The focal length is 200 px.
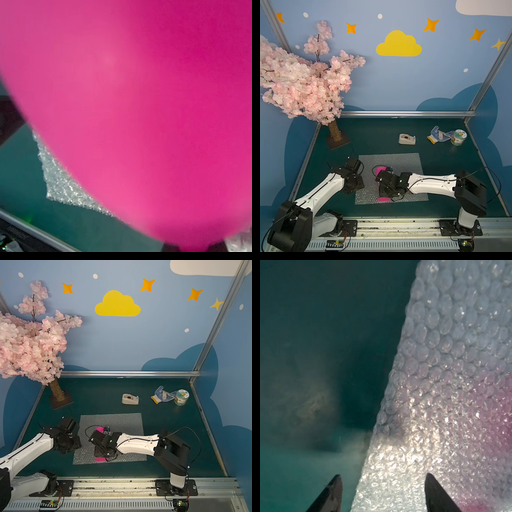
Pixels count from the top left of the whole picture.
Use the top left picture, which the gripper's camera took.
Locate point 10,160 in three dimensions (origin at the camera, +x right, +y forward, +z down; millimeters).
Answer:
(-109, 250, 32)

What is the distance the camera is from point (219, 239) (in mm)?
73

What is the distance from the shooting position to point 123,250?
0.18 meters

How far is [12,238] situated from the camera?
0.916 feet

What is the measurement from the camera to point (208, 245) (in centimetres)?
7.1

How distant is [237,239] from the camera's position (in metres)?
0.11

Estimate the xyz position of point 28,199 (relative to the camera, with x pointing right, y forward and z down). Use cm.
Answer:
(-9.5, 25.4, 7.1)

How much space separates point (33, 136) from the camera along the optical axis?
207mm

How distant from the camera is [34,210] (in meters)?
0.25

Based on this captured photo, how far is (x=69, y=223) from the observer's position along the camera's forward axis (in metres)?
0.22
